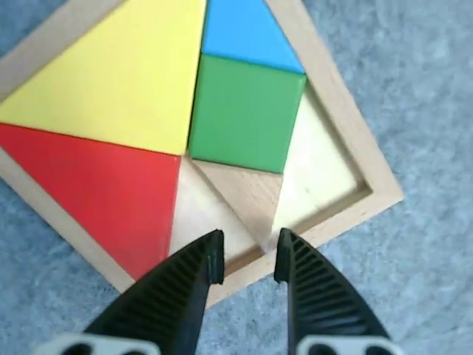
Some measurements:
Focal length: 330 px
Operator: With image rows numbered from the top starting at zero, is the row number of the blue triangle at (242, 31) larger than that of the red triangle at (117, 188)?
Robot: no
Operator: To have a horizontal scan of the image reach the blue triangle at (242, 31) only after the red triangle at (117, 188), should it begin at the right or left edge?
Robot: left
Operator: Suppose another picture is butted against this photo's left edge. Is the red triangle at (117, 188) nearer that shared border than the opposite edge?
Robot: yes
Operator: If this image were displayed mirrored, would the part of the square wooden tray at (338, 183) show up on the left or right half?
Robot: left
